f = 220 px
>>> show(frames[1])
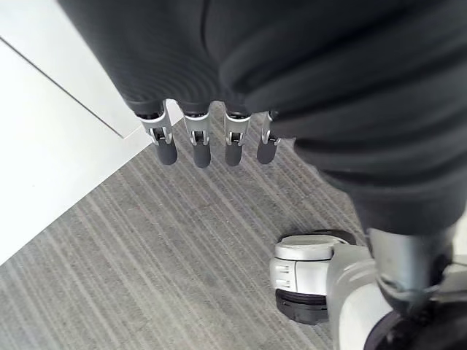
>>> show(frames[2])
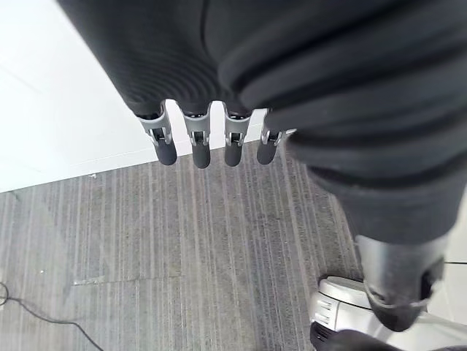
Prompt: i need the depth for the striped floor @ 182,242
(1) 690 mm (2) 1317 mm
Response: 1

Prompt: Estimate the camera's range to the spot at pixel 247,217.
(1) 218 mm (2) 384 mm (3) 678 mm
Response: 3

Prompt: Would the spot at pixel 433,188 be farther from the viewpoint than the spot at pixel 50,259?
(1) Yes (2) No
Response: 2

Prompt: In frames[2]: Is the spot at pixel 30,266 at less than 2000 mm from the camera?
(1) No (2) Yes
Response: 2

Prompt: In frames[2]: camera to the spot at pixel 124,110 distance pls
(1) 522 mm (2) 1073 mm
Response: 1

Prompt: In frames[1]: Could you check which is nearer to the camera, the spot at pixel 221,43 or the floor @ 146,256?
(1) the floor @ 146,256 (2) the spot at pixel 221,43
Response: 2

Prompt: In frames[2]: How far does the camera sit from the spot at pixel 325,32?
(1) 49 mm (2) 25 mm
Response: 1

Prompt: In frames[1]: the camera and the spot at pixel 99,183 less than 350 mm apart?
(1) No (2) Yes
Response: 1

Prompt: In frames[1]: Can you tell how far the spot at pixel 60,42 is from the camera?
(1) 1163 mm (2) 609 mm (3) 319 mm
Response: 3

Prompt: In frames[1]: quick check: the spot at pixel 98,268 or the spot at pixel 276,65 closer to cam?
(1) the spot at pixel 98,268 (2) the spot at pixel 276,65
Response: 2

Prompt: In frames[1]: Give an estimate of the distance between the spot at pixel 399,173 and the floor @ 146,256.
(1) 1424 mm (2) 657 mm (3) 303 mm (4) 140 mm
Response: 2

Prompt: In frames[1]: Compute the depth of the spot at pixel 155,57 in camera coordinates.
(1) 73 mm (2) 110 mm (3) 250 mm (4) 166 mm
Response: 1

